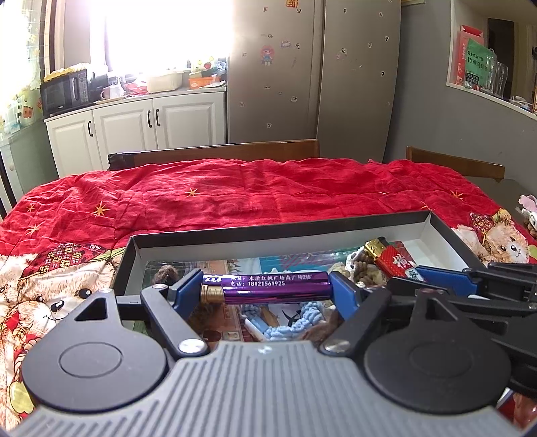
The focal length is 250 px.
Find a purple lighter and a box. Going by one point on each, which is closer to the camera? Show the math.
Purple lighter: at (280, 287), depth ~ 13.8 cm
Box: at (429, 240), depth ~ 24.3 cm
Compare the depths: 13.8 < 24.3
Closer to the camera: purple lighter
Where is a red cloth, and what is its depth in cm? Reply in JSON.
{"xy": [144, 199], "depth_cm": 31.4}
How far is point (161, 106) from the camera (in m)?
1.35
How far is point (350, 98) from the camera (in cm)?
115.3
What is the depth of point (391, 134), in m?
1.34
